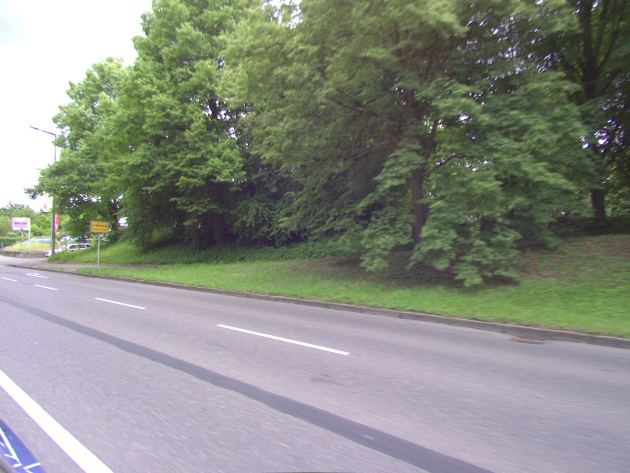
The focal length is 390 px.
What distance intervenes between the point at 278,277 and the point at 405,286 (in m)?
4.94

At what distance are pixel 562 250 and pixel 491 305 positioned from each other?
4581 millimetres

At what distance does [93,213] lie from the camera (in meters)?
31.8

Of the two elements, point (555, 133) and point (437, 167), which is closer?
point (555, 133)

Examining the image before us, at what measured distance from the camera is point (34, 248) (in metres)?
44.0

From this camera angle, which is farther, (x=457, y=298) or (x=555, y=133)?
(x=555, y=133)

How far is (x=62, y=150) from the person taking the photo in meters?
30.1

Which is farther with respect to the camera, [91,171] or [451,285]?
[91,171]

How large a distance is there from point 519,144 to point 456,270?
10.9ft

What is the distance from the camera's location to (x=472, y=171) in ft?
32.7

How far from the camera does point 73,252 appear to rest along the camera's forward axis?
35.4 metres

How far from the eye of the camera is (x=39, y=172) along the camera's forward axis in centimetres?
3403

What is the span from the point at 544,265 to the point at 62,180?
3131cm

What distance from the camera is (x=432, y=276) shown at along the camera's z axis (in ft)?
38.1

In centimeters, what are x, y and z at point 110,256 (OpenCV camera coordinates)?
(-1508, 140, 2878)

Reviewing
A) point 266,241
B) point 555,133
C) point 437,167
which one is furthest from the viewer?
point 266,241

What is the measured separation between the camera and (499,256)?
32.0 ft

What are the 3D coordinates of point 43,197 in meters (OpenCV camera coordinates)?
(-23.91, -3.31, 34.43)

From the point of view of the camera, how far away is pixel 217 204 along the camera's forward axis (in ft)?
70.4

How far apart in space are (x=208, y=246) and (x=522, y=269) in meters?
20.6

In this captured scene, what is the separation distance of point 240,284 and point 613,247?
11.0 metres

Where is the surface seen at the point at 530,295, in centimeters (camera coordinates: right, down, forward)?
(498, 132, 909)

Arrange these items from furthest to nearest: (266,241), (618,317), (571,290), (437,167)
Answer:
(266,241) > (437,167) > (571,290) > (618,317)
